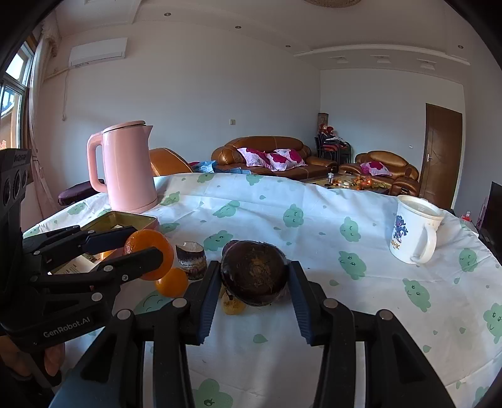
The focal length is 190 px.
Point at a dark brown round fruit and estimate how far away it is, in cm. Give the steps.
Pixel: (253, 268)
Opposite edges: (220, 268), (287, 278)
Span in pixels = sqrt((287 - 220)^2 + (278 - 268)^2) = 68 px
True span: about 4.0 cm
Distance = focal length * true span / span in pixels = 190 * 4.0 / 68 = 11.2 cm
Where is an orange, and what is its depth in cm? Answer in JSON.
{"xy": [173, 284], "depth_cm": 18.7}
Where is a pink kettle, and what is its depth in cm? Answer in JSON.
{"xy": [129, 187], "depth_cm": 39.5}
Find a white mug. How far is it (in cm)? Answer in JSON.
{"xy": [419, 218], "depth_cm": 21.1}
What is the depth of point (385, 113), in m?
2.848
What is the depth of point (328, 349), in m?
0.052
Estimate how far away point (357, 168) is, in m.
2.958
